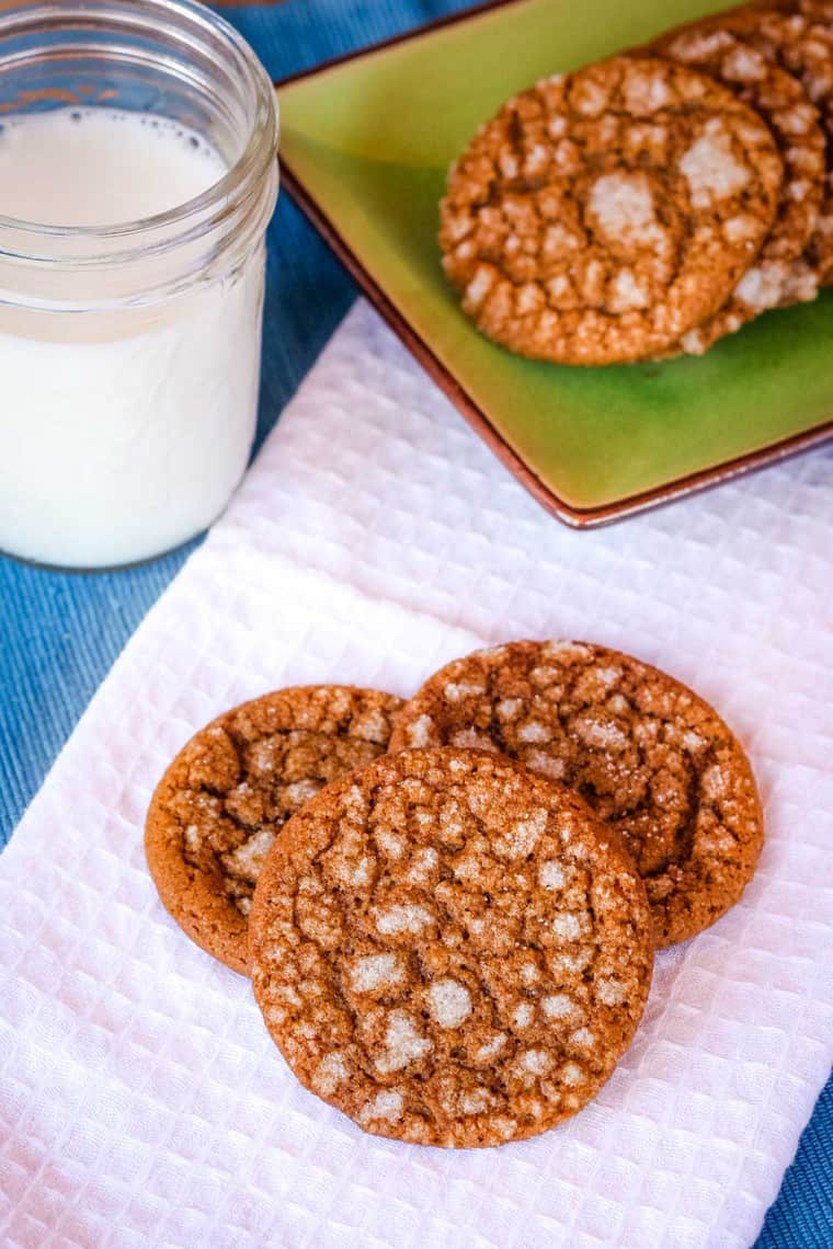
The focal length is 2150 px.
I want to know how far the gingersnap cookie at pixel x=449, y=948 is from the camera.
370 mm.
I'm wondering whether the stack of cookies at pixel x=456, y=877 is less wide than 40 mm. True or false?
False.
Would the gingersnap cookie at pixel x=449, y=948 make it through a 90 mm-wide passage? True or false?
True.
